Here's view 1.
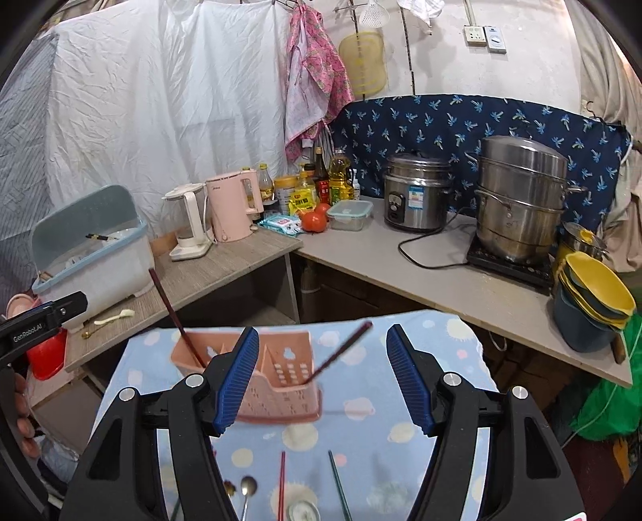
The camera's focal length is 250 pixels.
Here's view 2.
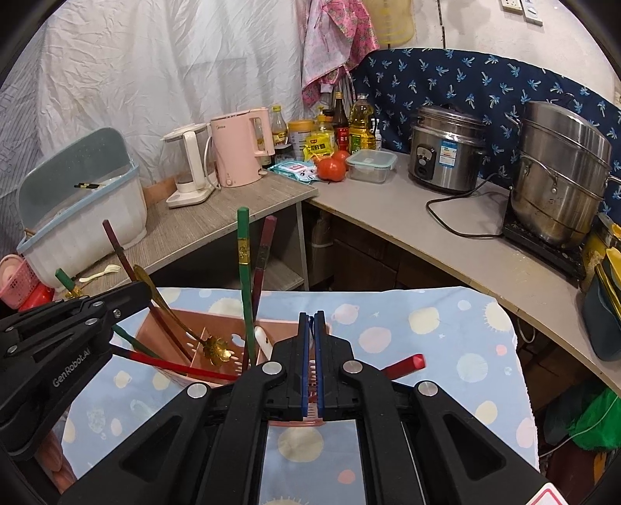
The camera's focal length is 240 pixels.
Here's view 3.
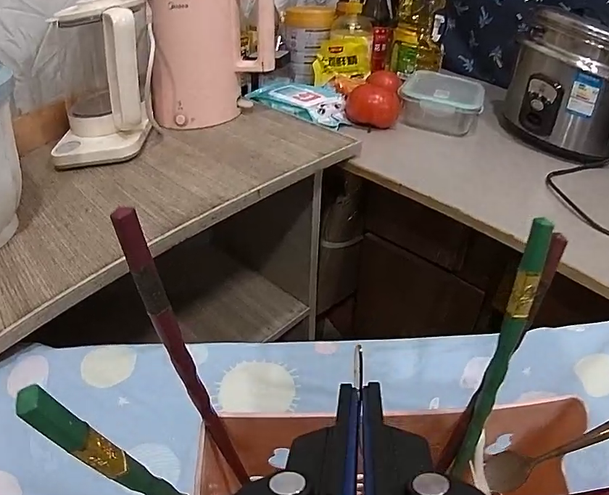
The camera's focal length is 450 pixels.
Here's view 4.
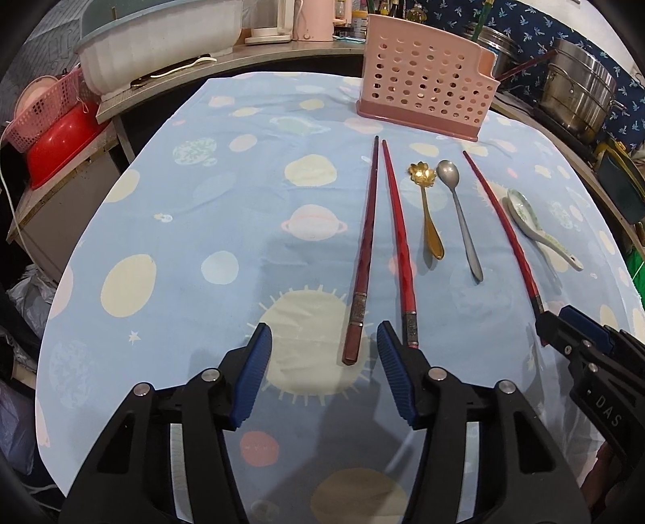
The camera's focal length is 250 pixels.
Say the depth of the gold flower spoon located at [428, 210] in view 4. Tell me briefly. Roughly 0.190 metres from the viewpoint.
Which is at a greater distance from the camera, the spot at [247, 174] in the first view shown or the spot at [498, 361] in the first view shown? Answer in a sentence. The more distant is the spot at [247, 174] in the first view shown.
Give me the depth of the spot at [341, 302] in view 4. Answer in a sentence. I'd estimate 0.141 metres.
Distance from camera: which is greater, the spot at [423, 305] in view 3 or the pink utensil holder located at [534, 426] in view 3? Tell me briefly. the spot at [423, 305] in view 3
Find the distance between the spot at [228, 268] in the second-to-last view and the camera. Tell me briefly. 0.943 metres, roughly.
